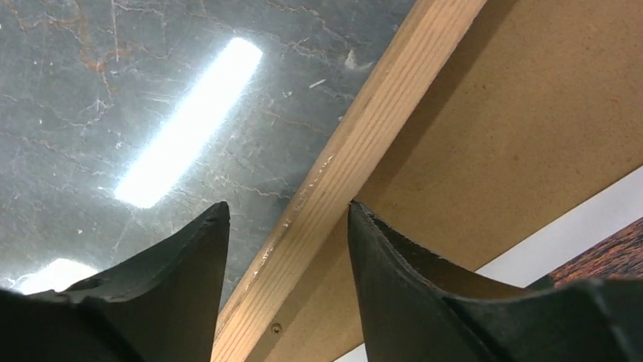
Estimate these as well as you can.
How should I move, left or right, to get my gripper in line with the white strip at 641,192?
right
